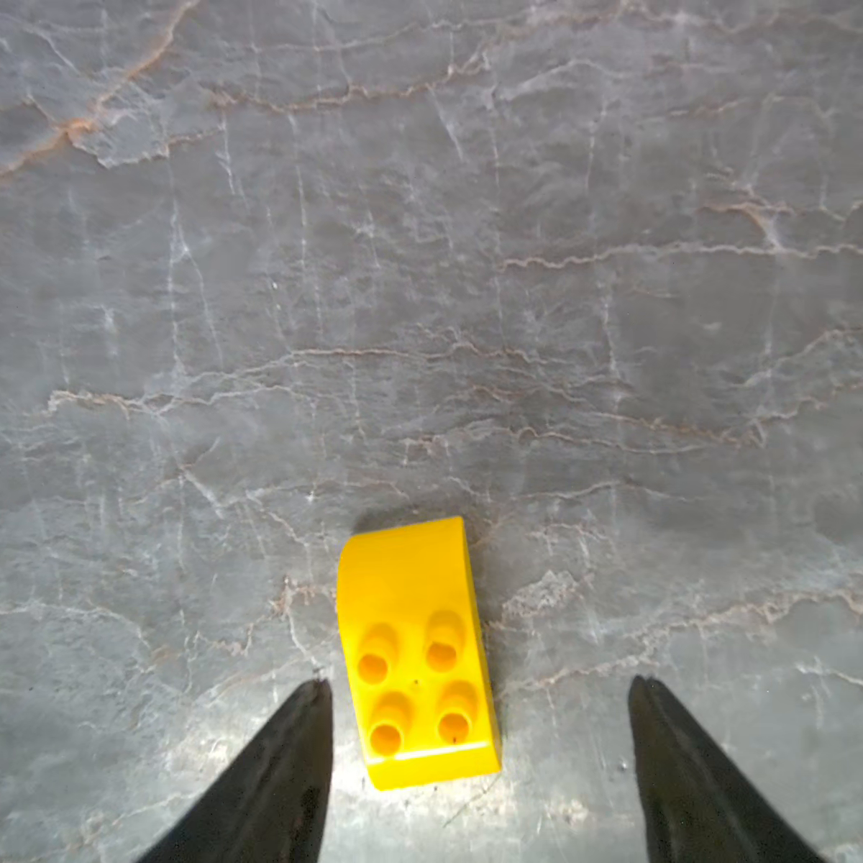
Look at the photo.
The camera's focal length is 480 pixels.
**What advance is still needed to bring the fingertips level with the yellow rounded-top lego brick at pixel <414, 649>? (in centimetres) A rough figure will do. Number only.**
2

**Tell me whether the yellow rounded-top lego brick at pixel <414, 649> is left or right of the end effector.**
left

